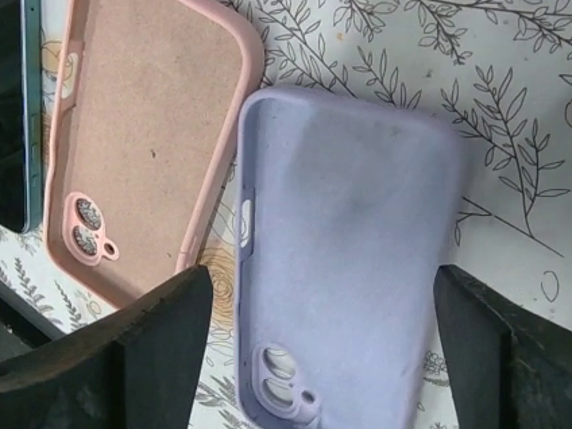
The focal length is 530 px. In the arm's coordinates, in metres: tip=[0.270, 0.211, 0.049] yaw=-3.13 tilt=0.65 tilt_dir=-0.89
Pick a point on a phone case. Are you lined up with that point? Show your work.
Phone case: at (159, 64)
Going straight down, the gripper lands at: (369, 228)
Offset right in the picture ≈ -0.078 m
Offset up in the picture ≈ 0.054 m
Picture right, in the arm's axes = (cos(yaw), sin(yaw)) = (cos(-3.13), sin(-3.13)) = (-1.000, -0.012)
Picture up, in the arm's axes = (-sin(yaw), cos(yaw)) = (0.012, -1.000)
Move = offset right · picture right + offset up · picture up = -0.078 · (-1.000, -0.012) + 0.054 · (0.012, -1.000) = (0.079, -0.053) m
Goal = tip + move = (0.270, 0.211) + (0.079, -0.053) = (0.349, 0.158) m
Distance to move = √(0.079² + (-0.053)²) = 0.095 m
Lined up (within 0.02 m)? 0.095 ≥ 0.02, so no
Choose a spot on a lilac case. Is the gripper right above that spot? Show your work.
Lilac case: at (351, 182)
Going straight down, the gripper lands at: (369, 228)
Offset right in the picture ≈ -0.006 m
Offset up in the picture ≈ 0.017 m
Picture right, in the arm's axes = (cos(yaw), sin(yaw)) = (cos(-3.13), sin(-3.13)) = (-1.000, -0.012)
Picture up, in the arm's axes = (-sin(yaw), cos(yaw)) = (0.012, -1.000)
Move = offset right · picture right + offset up · picture up = -0.006 · (-1.000, -0.012) + 0.017 · (0.012, -1.000) = (0.006, -0.017) m
Goal = tip + move = (0.270, 0.211) + (0.006, -0.017) = (0.276, 0.194) m
Distance to move = √(0.006² + (-0.017)²) = 0.018 m
Lined up (within 0.02 m)? 0.018 < 0.02, so yes
